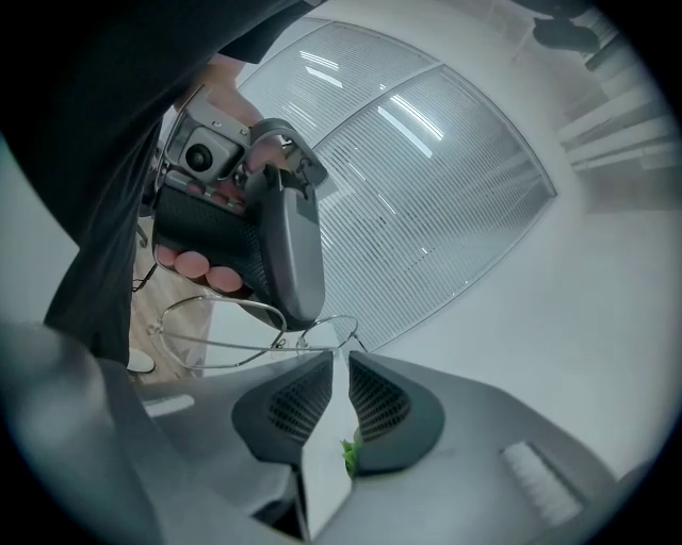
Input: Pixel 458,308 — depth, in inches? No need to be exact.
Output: about 26 in
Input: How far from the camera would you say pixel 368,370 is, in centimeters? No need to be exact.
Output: about 7 cm
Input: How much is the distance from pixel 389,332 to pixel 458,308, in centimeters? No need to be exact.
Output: about 35 cm
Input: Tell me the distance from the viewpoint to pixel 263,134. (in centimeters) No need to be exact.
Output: about 10 cm
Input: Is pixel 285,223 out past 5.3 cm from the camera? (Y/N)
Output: Y
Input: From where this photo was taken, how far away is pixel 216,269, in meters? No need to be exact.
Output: about 0.10 m
